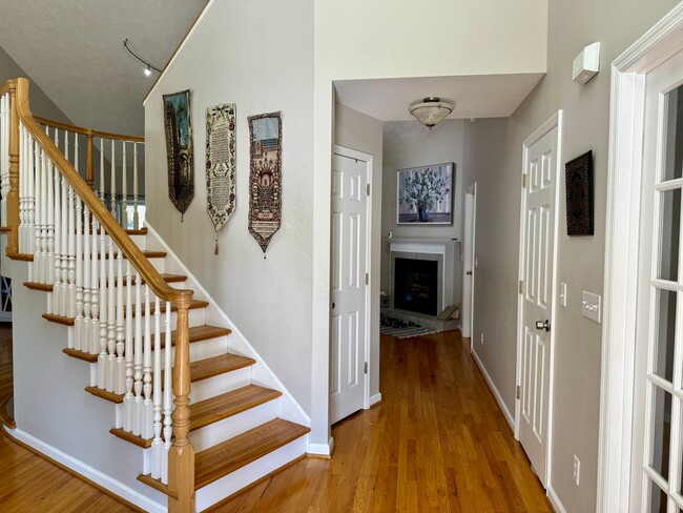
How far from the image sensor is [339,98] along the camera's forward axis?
9.57 ft

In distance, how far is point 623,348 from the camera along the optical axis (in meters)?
1.51

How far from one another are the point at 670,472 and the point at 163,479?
208 cm

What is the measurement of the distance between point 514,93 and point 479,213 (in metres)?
2.16

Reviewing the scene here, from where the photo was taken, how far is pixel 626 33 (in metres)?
1.46

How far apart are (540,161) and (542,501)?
74.2 inches

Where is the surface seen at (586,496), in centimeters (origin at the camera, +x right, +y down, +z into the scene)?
(103, 100, 174)

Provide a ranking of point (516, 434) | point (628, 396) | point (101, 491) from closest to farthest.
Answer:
point (628, 396) → point (101, 491) → point (516, 434)

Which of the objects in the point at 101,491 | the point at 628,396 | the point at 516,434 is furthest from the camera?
the point at 516,434

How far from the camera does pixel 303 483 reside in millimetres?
2414

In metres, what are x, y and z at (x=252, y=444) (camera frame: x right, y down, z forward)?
(-0.53, 1.11, 2.47)

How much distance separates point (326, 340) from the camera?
2703 millimetres

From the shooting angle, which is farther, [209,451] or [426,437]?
[426,437]

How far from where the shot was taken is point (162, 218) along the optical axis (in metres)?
3.57

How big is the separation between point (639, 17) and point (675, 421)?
4.27ft

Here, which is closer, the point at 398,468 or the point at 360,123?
the point at 398,468

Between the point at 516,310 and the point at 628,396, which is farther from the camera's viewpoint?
the point at 516,310

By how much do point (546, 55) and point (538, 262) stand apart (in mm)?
1163

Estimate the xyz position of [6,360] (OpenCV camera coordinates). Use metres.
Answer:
(-3.80, 1.17, 4.73)

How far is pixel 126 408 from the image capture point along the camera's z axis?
2170 millimetres

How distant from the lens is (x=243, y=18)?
295cm

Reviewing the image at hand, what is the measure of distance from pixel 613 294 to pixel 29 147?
10.6ft

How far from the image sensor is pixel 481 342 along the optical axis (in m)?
4.50
